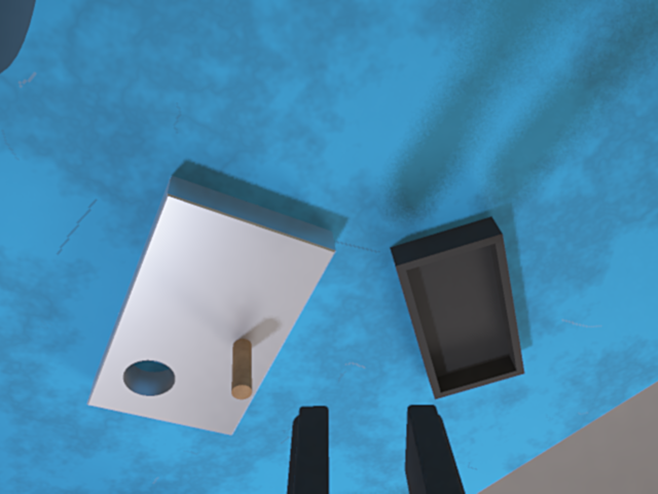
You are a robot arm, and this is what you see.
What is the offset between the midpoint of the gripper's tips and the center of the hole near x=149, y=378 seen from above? 7.2 cm
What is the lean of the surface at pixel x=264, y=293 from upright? 90 deg
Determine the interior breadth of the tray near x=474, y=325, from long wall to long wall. 3.0 cm
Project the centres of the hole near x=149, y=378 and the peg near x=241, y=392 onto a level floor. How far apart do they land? 3.4 cm
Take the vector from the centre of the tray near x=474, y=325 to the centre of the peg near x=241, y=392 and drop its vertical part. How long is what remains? 7.7 cm
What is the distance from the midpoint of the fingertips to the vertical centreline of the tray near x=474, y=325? 4.8 cm
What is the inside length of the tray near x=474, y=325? 6.1 cm
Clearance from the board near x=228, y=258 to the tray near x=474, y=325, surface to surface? 2.1 cm
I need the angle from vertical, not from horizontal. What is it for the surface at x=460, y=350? 90 deg
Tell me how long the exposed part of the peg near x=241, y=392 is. 2.1 cm
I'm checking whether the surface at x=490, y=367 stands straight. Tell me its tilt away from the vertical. 1 deg
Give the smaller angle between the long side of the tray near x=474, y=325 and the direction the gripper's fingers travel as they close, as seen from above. 74 deg
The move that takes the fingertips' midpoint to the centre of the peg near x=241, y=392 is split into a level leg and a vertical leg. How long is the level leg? 3.8 cm
